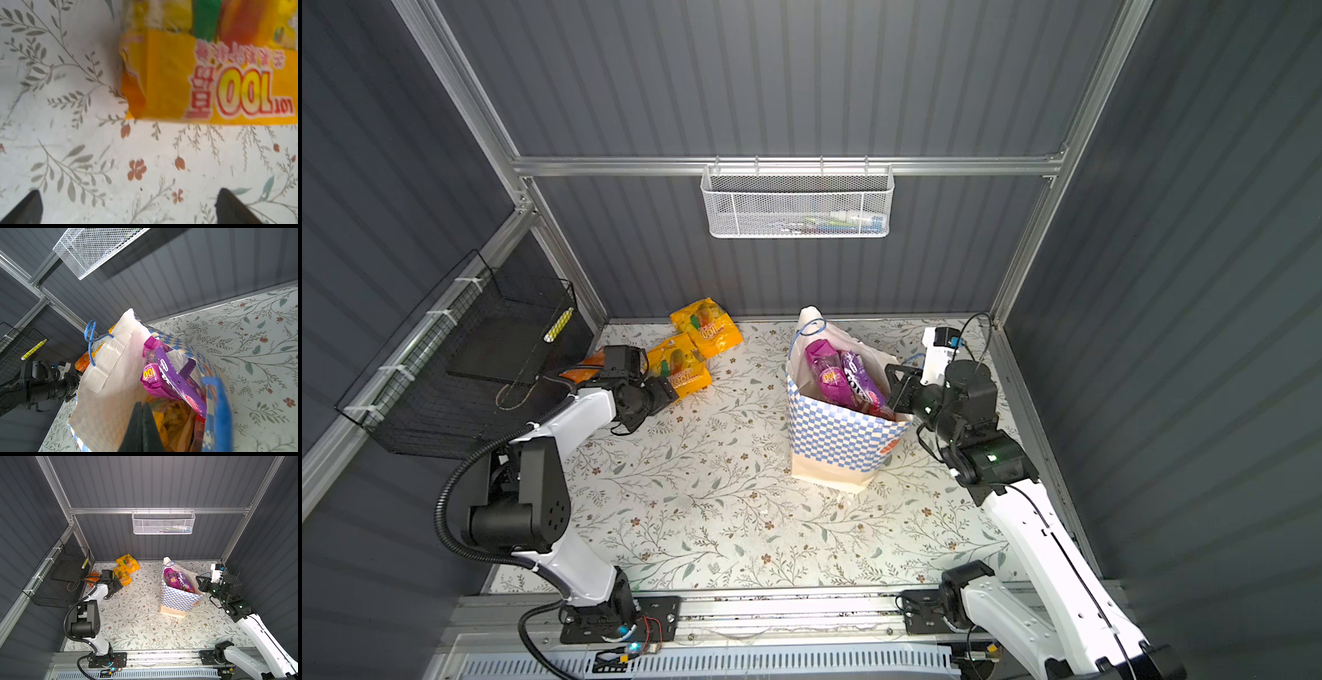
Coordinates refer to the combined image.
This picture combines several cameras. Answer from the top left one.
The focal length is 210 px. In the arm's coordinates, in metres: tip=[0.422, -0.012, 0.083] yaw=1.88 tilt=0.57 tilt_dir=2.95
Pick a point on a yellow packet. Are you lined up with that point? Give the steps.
Yellow packet: pixel (225, 65)
Going straight down, the gripper lands at: (101, 158)
Error right in the picture ≈ 0.057 m
Error up in the picture ≈ 0.061 m
Picture right, in the arm's axes = (cos(yaw), sin(yaw)) = (cos(1.88), sin(1.88)) = (-0.304, 0.953)
Picture up, in the arm's axes = (-sin(yaw), cos(yaw)) = (-0.953, -0.304)
Move = error right · picture right + error up · picture up = 0.057 · (-0.304, 0.953) + 0.061 · (-0.953, -0.304) = (-0.075, 0.036) m
Goal = tip + move = (0.422, -0.012) + (-0.075, 0.036) = (0.347, 0.024) m
Length of the move = √((-0.075)² + 0.036²) = 0.083 m
Lined up (within 0.02 m)? 0.083 ≥ 0.02, so no
